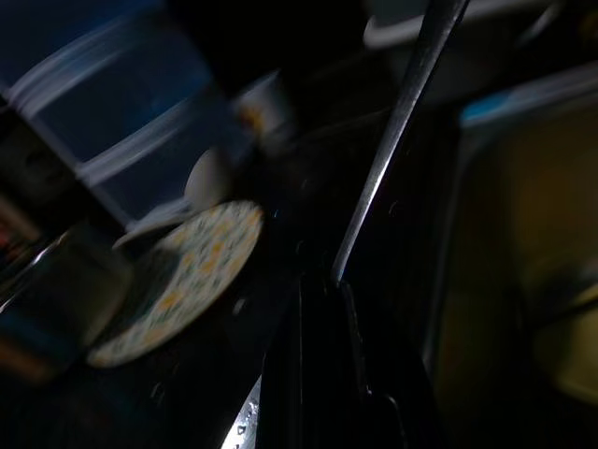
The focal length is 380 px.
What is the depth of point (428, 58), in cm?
8.2
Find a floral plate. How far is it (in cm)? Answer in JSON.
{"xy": [185, 271], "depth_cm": 34.8}
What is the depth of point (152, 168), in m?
0.49
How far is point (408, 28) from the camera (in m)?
0.31
